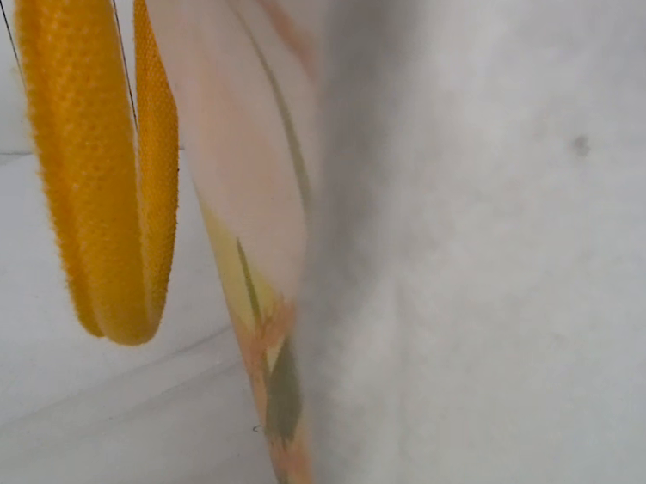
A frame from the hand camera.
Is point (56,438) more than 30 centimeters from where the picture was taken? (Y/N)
N
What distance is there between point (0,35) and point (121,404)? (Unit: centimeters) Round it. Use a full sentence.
Between point (0,35) and point (121,404), the distance is 28 centimeters.
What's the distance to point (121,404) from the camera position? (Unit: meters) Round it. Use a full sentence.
In this image, the depth of point (121,404) is roughly 0.24 meters.
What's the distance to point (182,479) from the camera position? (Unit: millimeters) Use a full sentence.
The range from the camera to point (182,479) is 211 millimeters.
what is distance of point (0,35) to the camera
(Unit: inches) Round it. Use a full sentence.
Point (0,35) lies at roughly 15 inches from the camera.
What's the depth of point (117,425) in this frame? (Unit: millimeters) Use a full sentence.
Along the camera's viewing axis, point (117,425) is 227 millimeters out.
